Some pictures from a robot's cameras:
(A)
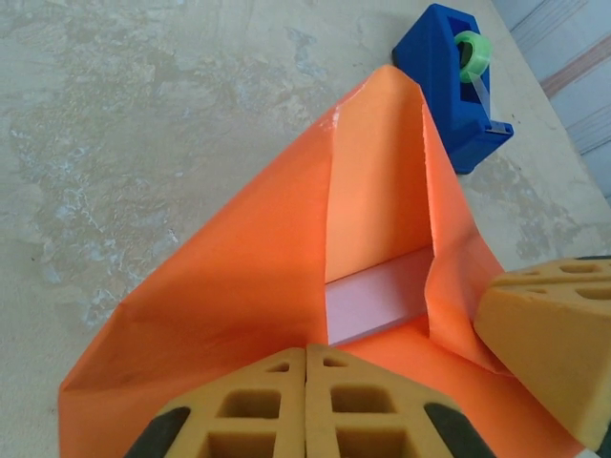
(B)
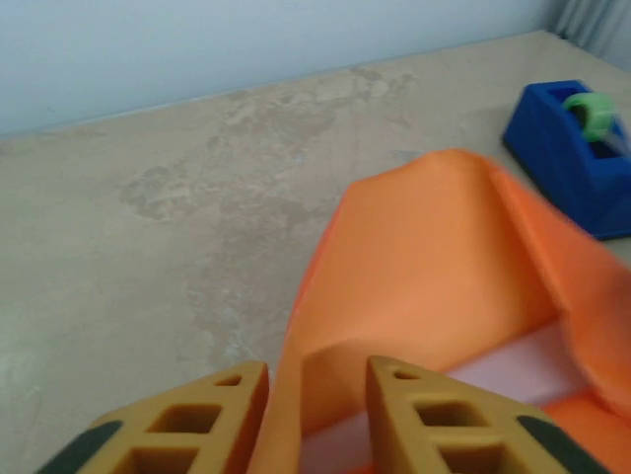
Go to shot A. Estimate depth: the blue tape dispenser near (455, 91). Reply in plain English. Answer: Approximately 0.343m.
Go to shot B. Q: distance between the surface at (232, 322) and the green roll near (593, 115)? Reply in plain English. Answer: My estimate is 0.347m.
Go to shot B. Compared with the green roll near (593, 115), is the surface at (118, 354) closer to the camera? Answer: yes
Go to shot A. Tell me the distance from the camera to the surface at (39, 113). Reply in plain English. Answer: I'd estimate 0.241m.
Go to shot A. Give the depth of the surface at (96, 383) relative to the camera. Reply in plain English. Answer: Depth: 0.101m.
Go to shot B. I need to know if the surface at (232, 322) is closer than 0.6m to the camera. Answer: yes
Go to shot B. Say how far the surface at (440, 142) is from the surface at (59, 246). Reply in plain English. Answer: It's about 0.386m.
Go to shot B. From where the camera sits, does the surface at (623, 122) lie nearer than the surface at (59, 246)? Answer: no
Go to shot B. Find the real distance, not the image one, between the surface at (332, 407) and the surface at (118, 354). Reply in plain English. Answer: About 0.218m apart.
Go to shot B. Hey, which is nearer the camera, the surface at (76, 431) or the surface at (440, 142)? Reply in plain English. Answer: The surface at (76, 431), by the look of it.
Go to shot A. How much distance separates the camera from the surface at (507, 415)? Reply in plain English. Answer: 0.111m, roughly.
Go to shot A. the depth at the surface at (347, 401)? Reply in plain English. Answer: Maybe 0.072m.
